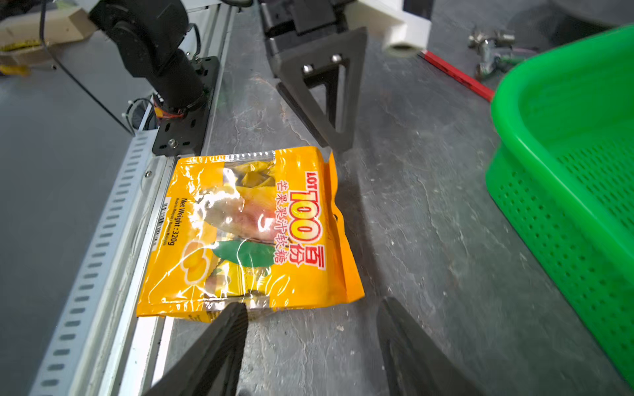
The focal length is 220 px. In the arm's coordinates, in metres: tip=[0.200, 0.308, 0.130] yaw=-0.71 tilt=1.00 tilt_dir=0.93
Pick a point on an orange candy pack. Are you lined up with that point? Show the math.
Orange candy pack: pixel (252, 242)
Where the gripper would land if it went straight down: (327, 325)
Gap right in the image ~ -0.058 m
Gap up in the image ~ 0.053 m
Image right, in the arm's axes = (cos(yaw), sin(yaw)) = (cos(-0.71), sin(-0.71)) = (0.758, -0.652)
Image up, in the arm's axes = (-sin(yaw), cos(yaw)) = (0.652, 0.758)
Move = gap right * image right + gap up * image up = -0.058 * (0.758, -0.652) + 0.053 * (0.652, 0.758) = (-0.009, 0.078) m
New position = tip + move = (0.200, 0.308) + (-0.009, 0.078) = (0.191, 0.386) m
Distance to move = sqrt((-0.009)**2 + 0.078**2) = 0.079 m
Lined up (within 0.02 m)? 0.079 >= 0.02, so no
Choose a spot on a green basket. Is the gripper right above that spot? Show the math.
Green basket: pixel (560, 174)
Where the gripper would land if it went straight down: (327, 325)
Gap right in the image ~ 0.145 m
Gap up in the image ~ 0.072 m
Image right, in the arm's axes = (cos(yaw), sin(yaw)) = (cos(-0.71), sin(-0.71)) = (0.758, -0.652)
Image up, in the arm's axes = (-sin(yaw), cos(yaw)) = (0.652, 0.758)
Move = gap right * image right + gap up * image up = 0.145 * (0.758, -0.652) + 0.072 * (0.652, 0.758) = (0.157, -0.040) m
New position = tip + move = (0.200, 0.308) + (0.157, -0.040) = (0.357, 0.268) m
Distance to move = sqrt(0.157**2 + (-0.040)**2) = 0.162 m
Lined up (within 0.02 m)? 0.162 >= 0.02, so no
